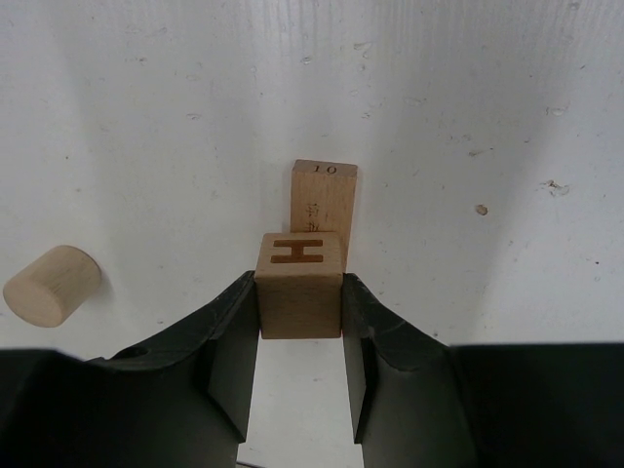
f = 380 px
Question: Left of the end effector or right of it, where's the wooden cylinder?
Answer: Left.

Question: In the left-right direction, how far is the pale H-stamped cube from the fingers in cm?
Answer: 0.1 centimetres right.

Question: How far do the fingertips need to slide left or right to match up with the tan oblong block in cm?
Answer: 1.0 centimetres right.

Question: tcp to the wooden cylinder along the approach axis, how far
Use cm.
Answer: Roughly 1.1 centimetres.

Question: How far ahead, along the approach direction, is the tan oblong block from the gripper fingers in cm?
Answer: Roughly 2.2 centimetres.

